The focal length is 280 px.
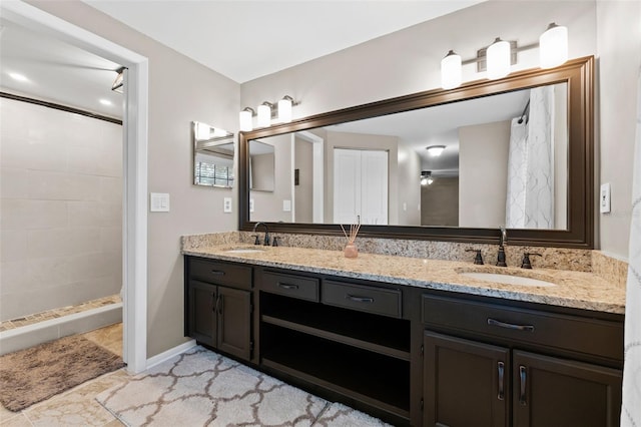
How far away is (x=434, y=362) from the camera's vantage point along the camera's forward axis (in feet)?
4.07

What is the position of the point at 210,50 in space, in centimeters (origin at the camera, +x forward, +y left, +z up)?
(217, 85, 126)

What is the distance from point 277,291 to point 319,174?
3.33 ft

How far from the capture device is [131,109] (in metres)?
1.95

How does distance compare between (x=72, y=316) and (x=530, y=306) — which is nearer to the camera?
(x=530, y=306)

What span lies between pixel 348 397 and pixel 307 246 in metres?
1.11

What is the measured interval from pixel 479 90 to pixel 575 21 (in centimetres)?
50

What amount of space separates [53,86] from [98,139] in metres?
0.67

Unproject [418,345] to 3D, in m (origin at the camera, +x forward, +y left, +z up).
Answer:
(1.29, -0.45, -0.60)

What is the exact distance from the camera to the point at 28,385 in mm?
1749

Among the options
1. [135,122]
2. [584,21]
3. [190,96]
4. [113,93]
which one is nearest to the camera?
[584,21]

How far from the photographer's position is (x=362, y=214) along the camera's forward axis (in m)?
2.12

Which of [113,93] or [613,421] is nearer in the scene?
[613,421]

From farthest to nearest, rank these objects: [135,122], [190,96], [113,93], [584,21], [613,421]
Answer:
[113,93] → [190,96] → [135,122] → [584,21] → [613,421]

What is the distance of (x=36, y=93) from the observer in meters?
2.65

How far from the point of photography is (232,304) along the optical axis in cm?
193

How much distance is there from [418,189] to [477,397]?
119cm

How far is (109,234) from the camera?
3207 millimetres

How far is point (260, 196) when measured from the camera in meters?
2.62

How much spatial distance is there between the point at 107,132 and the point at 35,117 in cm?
60

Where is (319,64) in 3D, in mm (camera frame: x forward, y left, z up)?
(2248, 4, 1188)

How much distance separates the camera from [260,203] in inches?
103

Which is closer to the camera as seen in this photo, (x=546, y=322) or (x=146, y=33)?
(x=546, y=322)
